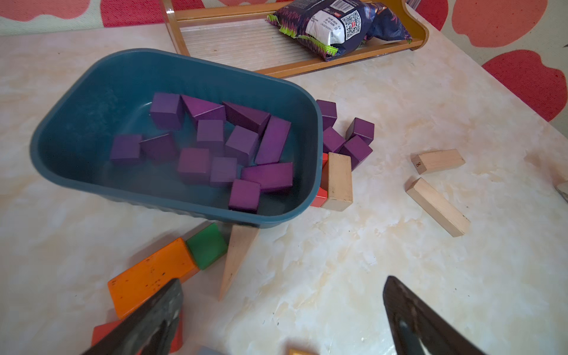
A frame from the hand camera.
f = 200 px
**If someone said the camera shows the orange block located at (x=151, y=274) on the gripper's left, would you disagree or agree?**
Agree

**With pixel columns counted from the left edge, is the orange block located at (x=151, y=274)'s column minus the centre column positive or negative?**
Negative

